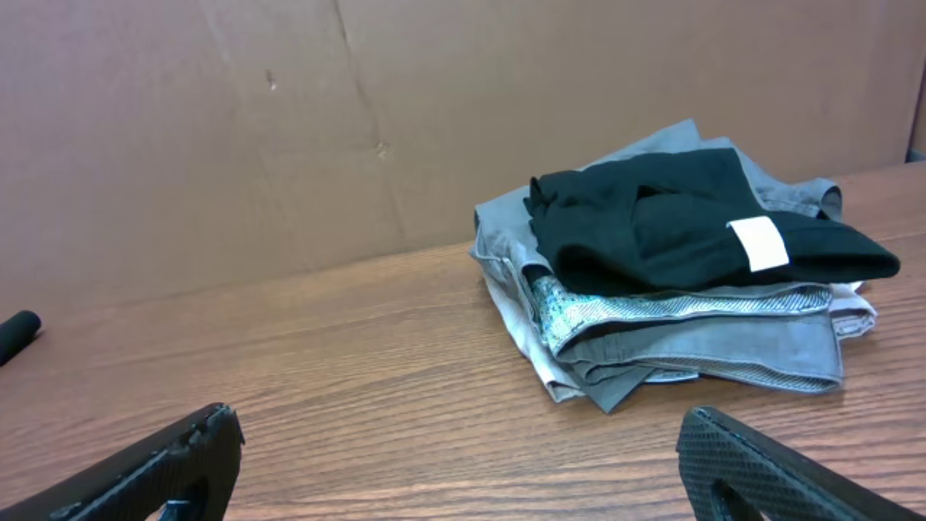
Relative to the gripper, is the cloth @ (502,251) on the left? True or false? false
whats the distance to the black garment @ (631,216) from the gripper fingers
Roughly is fine. About 291 mm straight-line.
If the end effector travels 600 mm straight along where it's pointed, does it stop short of the cloth @ (502,251)? True or false? false
